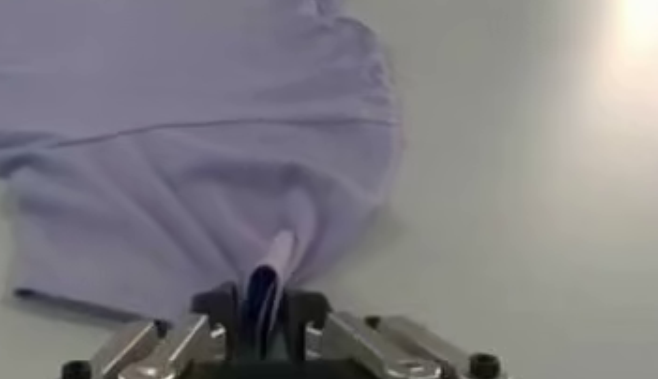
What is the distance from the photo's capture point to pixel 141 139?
30.4 centimetres

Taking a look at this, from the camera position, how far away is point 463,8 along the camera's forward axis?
1.679 feet

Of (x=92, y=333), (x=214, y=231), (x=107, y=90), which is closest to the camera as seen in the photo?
(x=92, y=333)

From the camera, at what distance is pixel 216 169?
28.7 cm

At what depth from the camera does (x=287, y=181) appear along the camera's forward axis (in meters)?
0.286

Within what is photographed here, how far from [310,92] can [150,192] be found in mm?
133

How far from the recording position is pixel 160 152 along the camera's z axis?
0.966ft

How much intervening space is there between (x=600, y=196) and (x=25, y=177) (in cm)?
27.3

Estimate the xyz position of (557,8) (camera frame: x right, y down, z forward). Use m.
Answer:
(0.183, -0.147, 0.529)

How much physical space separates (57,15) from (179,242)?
0.881 feet

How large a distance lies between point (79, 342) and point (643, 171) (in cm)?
28.6

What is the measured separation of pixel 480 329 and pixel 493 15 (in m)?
0.330

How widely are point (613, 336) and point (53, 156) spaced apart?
0.247 metres

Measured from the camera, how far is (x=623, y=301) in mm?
260

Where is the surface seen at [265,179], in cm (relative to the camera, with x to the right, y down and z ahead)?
(-3.0, -0.5, 28.6)

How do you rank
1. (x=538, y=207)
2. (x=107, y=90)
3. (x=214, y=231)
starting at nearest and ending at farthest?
(x=214, y=231)
(x=538, y=207)
(x=107, y=90)

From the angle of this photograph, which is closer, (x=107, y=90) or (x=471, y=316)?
(x=471, y=316)

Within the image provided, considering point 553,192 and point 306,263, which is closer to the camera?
point 306,263

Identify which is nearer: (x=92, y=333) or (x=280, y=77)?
(x=92, y=333)

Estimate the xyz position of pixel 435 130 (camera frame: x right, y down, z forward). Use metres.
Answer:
(0.057, -0.033, 0.353)

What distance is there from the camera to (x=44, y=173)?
0.906 ft

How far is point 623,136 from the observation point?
1.208 ft

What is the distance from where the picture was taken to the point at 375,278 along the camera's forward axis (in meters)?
0.254
